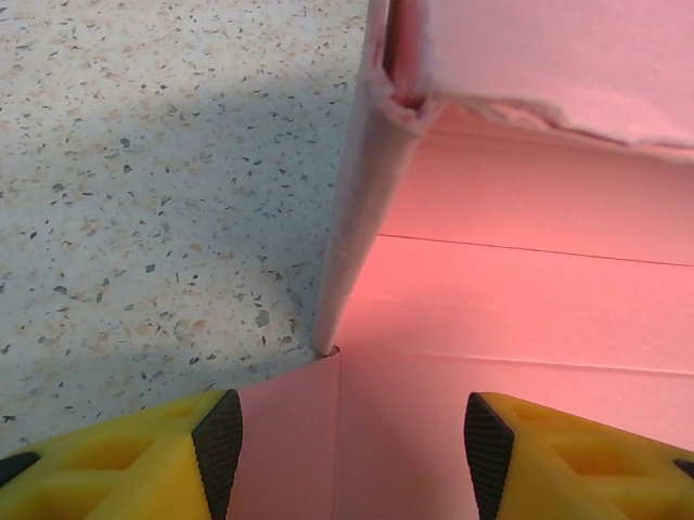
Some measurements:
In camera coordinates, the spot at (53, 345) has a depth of 4.6 inches.
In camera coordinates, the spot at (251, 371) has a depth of 4.7 inches.
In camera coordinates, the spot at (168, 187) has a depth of 5.7 inches.
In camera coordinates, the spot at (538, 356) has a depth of 5.1 inches.
